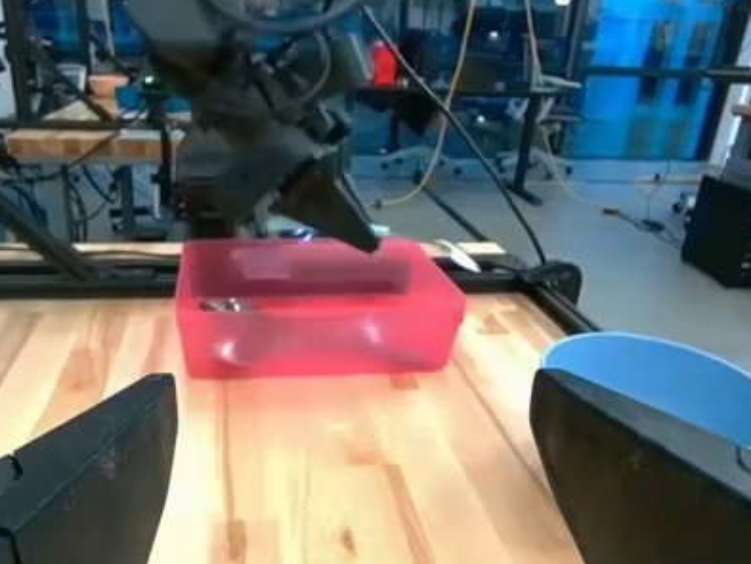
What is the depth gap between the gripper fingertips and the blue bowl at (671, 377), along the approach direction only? Estimated 0.317 m.
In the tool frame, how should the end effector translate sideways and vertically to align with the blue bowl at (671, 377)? You'd move 0.259 m right and 0.162 m down.
